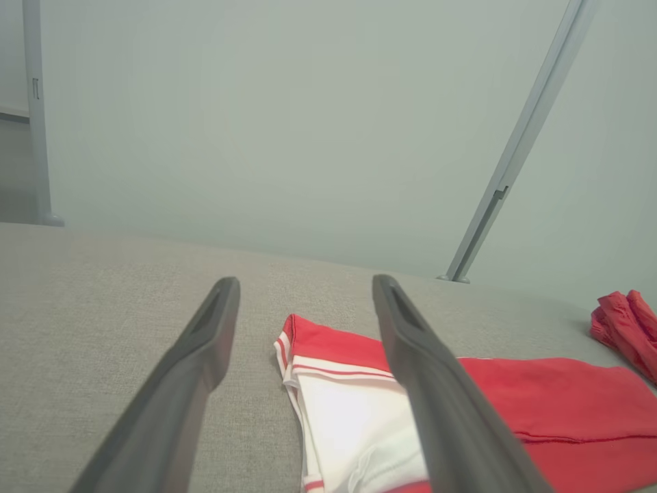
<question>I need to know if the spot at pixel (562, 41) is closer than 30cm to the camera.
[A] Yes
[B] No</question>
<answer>[B] No</answer>
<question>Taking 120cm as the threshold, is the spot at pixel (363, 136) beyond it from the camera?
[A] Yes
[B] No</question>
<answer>[B] No</answer>
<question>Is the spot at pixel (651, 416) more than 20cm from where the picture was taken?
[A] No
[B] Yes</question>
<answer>[B] Yes</answer>
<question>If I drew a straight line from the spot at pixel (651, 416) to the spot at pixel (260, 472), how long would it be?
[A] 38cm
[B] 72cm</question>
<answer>[A] 38cm</answer>
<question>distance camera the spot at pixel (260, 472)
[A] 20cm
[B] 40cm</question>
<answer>[A] 20cm</answer>
